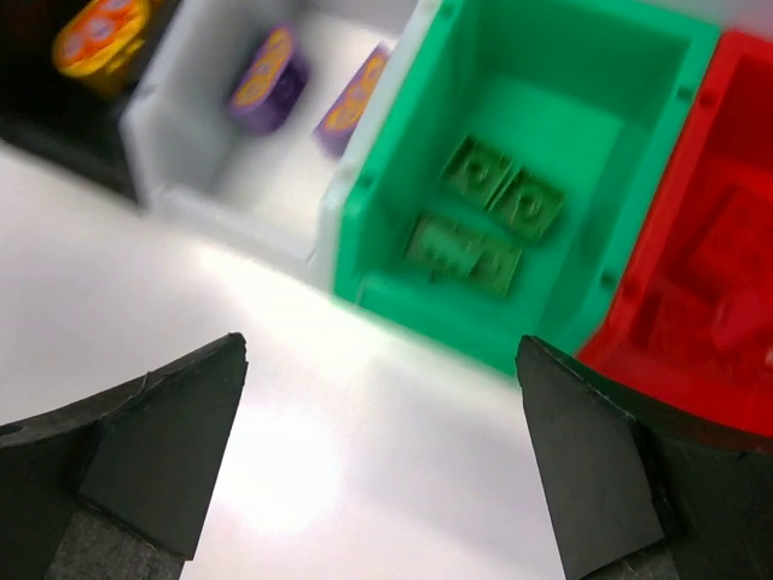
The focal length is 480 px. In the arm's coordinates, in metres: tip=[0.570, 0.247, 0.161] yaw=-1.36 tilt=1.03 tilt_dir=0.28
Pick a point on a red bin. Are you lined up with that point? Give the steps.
Red bin: pixel (737, 133)
Spot straight below the gripper: (417, 353)
Error right in the image ≈ 0.171 m
Error up in the image ≈ 0.114 m
Image right, in the arm's axes = (cos(yaw), sin(yaw)) = (cos(-1.36), sin(-1.36)) = (0.209, -0.978)
Image up, in the arm's axes = (-sin(yaw), cos(yaw)) = (0.978, 0.209)
Move = error right * image right + error up * image up = 0.171 * (0.209, -0.978) + 0.114 * (0.978, 0.209) = (0.147, -0.143) m
New position = tip + move = (0.570, 0.247) + (0.147, -0.143) = (0.717, 0.104) m
Length of the move = sqrt(0.147^2 + (-0.143)^2) = 0.205 m
Lined up (within 0.02 m)? 0.205 >= 0.02, so no
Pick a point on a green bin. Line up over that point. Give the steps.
Green bin: pixel (399, 157)
Spot straight below the gripper: (417, 353)
Error right in the image ≈ -0.002 m
Error up in the image ≈ 0.089 m
Image right, in the arm's axes = (cos(yaw), sin(yaw)) = (cos(-1.36), sin(-1.36)) = (0.209, -0.978)
Image up, in the arm's axes = (-sin(yaw), cos(yaw)) = (0.978, 0.209)
Move = error right * image right + error up * image up = -0.002 * (0.209, -0.978) + 0.089 * (0.978, 0.209) = (0.087, 0.021) m
New position = tip + move = (0.570, 0.247) + (0.087, 0.021) = (0.657, 0.268) m
Length of the move = sqrt(0.087^2 + 0.021^2) = 0.089 m
Lined up before moving (within 0.02 m)? 0.089 >= 0.02, so no
